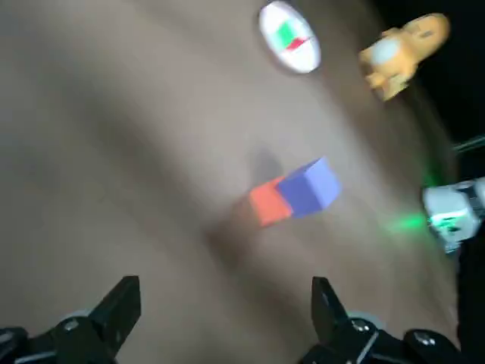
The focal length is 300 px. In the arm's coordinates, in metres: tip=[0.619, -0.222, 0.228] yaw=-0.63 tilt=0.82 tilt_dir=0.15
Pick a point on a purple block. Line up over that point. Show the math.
Purple block: pixel (311, 187)
Going straight down, the gripper lands at: (114, 297)
Offset right in the picture ~ 0.208 m
Offset up in the picture ~ 0.146 m
Picture right, in the arm's axes = (cos(yaw), sin(yaw)) = (cos(-0.63), sin(-0.63)) = (0.808, -0.589)
Picture up, in the arm's axes = (-sin(yaw), cos(yaw)) = (0.589, 0.808)
Move = offset right * picture right + offset up * picture up = 0.208 * (0.808, -0.589) + 0.146 * (0.589, 0.808) = (0.254, -0.005) m
Target = tip + move = (0.619, -0.222) + (0.254, -0.005) = (0.873, -0.227) m
Length of the move = sqrt(0.254**2 + (-0.005)**2) = 0.254 m
Lined up already (within 0.02 m)? 0.254 >= 0.02, so no
